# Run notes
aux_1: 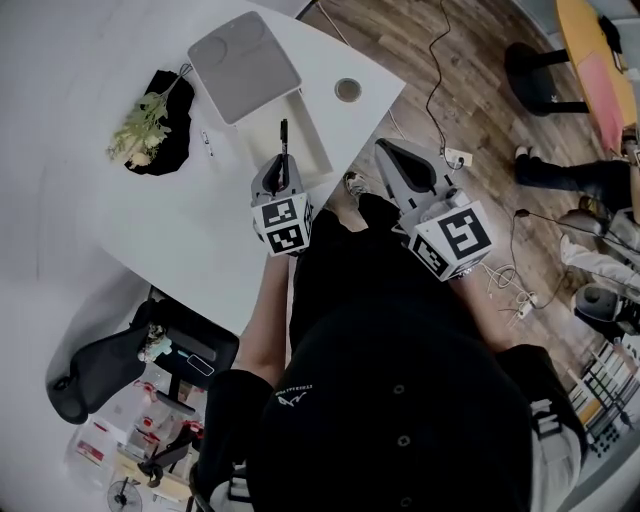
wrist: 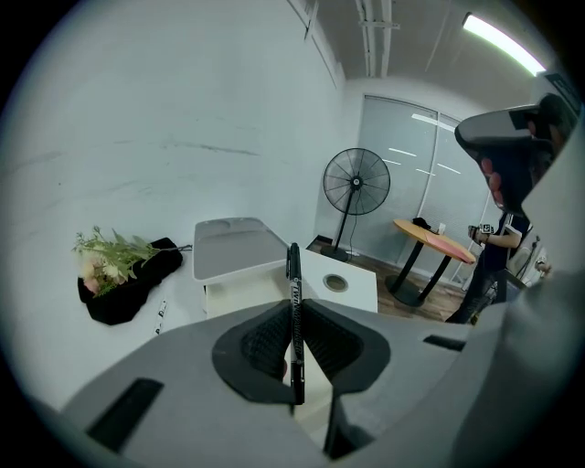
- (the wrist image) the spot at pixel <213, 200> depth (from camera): 469 mm
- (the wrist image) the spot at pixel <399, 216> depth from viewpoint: 1732 mm
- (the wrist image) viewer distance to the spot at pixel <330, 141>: 1503 mm
